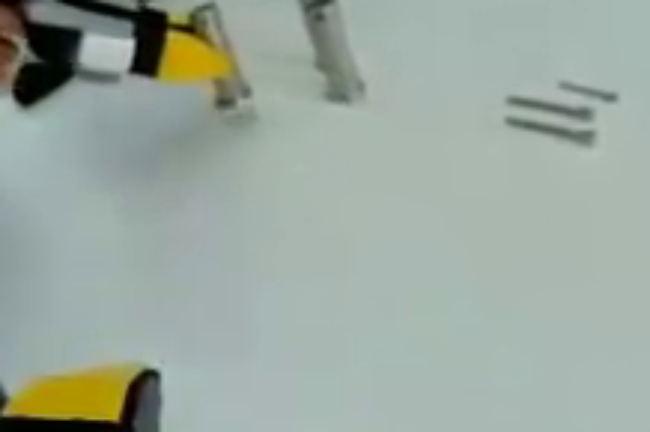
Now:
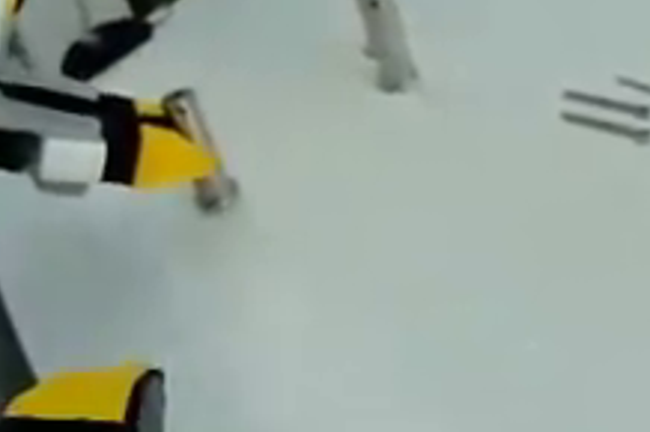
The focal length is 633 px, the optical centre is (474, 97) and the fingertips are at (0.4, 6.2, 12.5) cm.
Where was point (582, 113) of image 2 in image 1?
[526, 117]
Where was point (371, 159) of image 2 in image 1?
[323, 169]
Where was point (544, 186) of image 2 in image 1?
[493, 189]
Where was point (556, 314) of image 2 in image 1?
[513, 312]
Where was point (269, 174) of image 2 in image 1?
[225, 186]
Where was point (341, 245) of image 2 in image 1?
[299, 253]
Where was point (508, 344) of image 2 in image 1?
[468, 342]
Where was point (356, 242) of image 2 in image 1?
[313, 249]
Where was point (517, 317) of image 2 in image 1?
[475, 316]
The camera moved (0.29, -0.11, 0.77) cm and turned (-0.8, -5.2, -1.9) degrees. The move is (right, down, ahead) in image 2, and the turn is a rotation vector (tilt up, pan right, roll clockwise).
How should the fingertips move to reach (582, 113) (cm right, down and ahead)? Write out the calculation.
In image 1: (526, 117)
Lens distortion: small
With the camera's turn undone = (526, 117) rotated by (0.8, 5.2, 1.9) degrees = (584, 111)
Shift in x = 584 - 582 = 2 px, too small to triangulate
Depth by eye ≈ 33.1 cm
Right of the camera = (x - centre x) × depth / focal length = (582 - 474) × 33.1 / 633 = 5.6 cm
Down from the camera = (y - centre y) × depth / focal length = (113 - 97) × 33.1 / 633 = 0.8 cm
Offset = (right, down, depth) - fingertips = (5.6, 0.8, 33.1) - (0.4, 6.2, 12.5) = (5.2, -5.4, 20.6) cm
Would the fingertips close on that exact spot? no
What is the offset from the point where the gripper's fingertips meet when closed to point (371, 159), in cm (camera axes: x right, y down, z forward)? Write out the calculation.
In image 1: (323, 169)
Lens distortion: too large to triangulate
Depth by eye ≈ 33.1 cm
Right of the camera = (x - centre x) × depth / focal length = (371 - 474) × 33.1 / 633 = -5.4 cm
Down from the camera = (y - centre y) × depth / focal length = (159 - 97) × 33.1 / 633 = 3.2 cm
Offset = (right, down, depth) - fingertips = (-5.4, 3.2, 33.1) - (0.4, 6.2, 12.5) = (-5.8, -3.0, 20.6) cm
Would the fingertips close on that exact spot? no
